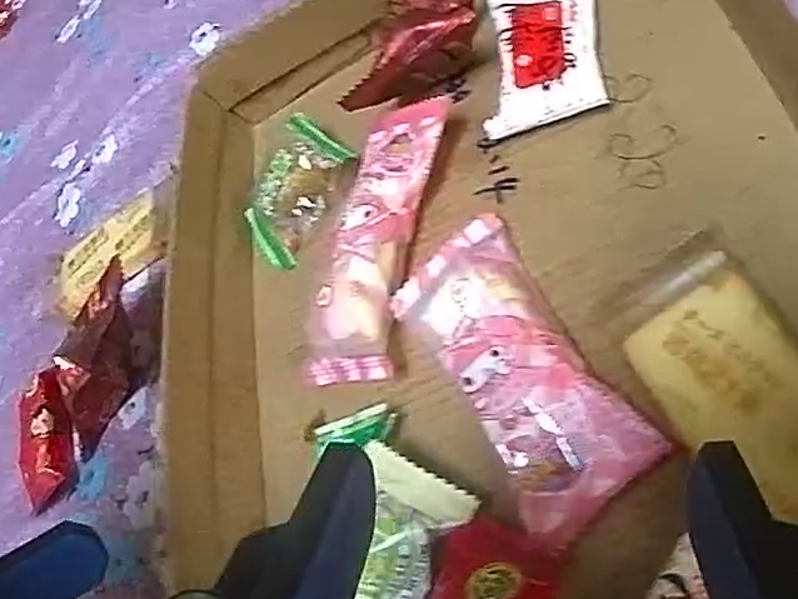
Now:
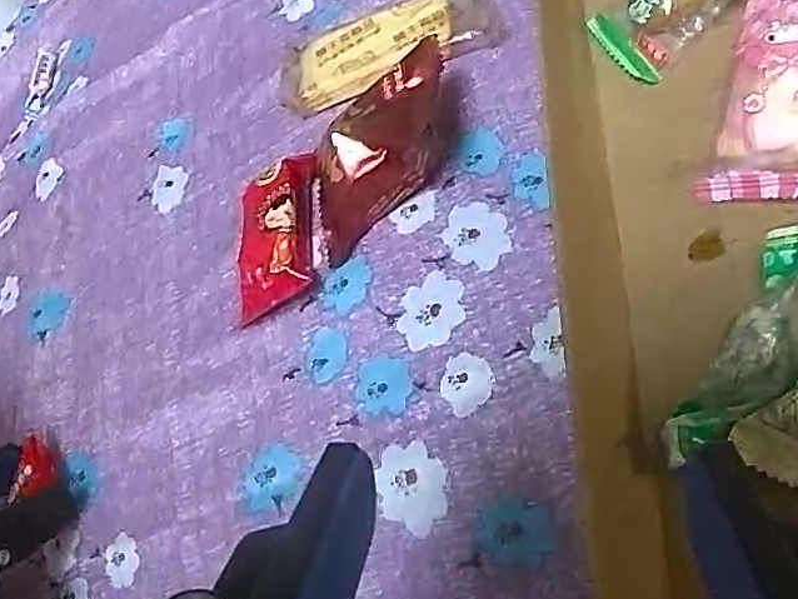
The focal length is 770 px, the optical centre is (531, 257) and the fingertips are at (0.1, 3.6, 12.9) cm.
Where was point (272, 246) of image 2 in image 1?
[36, 449]
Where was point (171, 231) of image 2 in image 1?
out of view
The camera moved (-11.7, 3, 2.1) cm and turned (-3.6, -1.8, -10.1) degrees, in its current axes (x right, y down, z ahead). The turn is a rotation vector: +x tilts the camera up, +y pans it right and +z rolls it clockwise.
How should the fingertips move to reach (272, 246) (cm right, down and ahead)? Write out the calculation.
Same point in image 1: (36, 449)
Lens distortion: too large to triangulate
Estimated depth: about 25.1 cm
Right of the camera: about -8.8 cm
Down from the camera: about -0.4 cm
Offset = (right, down, depth) - fingertips = (-8.8, -0.4, 25.1) - (0.1, 3.6, 12.9) = (-8.9, -4.0, 12.2) cm
If I closed now, would that point be between the fingertips? no
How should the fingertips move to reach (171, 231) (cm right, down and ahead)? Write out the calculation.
Same point in image 1: out of view, so can't triangulate
Estimated depth: about 29.7 cm
Right of the camera: about -15.1 cm
Down from the camera: about -1.1 cm
Offset = (right, down, depth) - fingertips = (-15.1, -1.1, 29.7) - (0.1, 3.6, 12.9) = (-15.2, -4.7, 16.8) cm
If I closed now, would that point be between the fingertips? no
